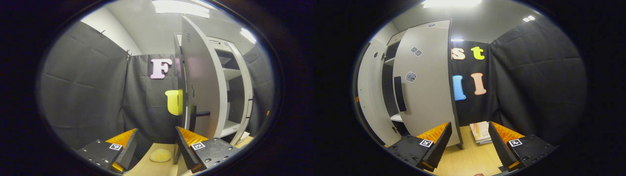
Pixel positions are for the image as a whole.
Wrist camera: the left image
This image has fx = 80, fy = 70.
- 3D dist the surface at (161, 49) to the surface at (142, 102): 247.2 cm
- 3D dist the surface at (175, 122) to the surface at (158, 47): 265.1 cm
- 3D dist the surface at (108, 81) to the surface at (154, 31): 209.5 cm
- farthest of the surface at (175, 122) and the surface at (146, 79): The surface at (146, 79)
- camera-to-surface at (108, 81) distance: 74.4 cm
